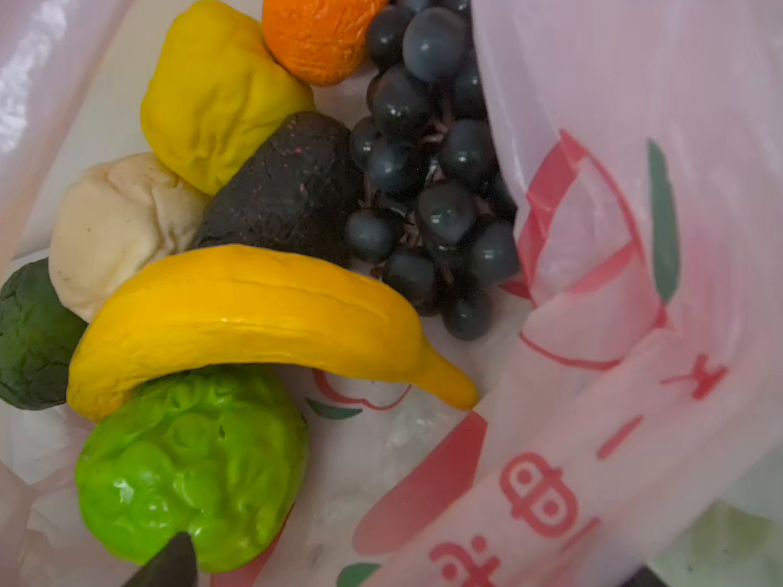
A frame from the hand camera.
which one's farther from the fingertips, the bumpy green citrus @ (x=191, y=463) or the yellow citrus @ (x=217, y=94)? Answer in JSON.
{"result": "yellow citrus"}
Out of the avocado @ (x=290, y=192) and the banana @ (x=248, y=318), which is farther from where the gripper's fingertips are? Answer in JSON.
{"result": "avocado"}
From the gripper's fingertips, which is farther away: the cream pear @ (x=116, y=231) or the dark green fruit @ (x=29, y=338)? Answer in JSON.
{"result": "dark green fruit"}
